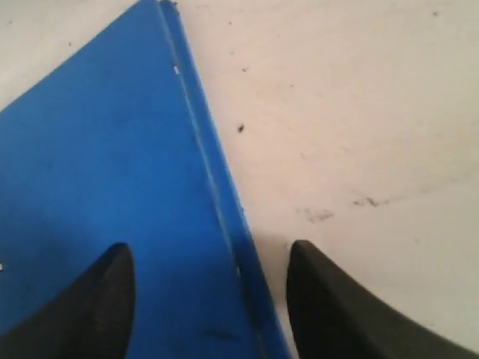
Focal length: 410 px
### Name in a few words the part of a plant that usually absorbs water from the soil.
The roots

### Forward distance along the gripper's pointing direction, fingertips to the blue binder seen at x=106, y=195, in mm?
49 mm

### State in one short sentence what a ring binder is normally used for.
It is used to hold and organize loose papers.

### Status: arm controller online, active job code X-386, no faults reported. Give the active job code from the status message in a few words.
X-386

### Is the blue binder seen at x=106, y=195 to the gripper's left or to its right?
Left

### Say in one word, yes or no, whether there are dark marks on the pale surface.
Yes

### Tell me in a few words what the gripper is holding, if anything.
Nothing, it looks empty.

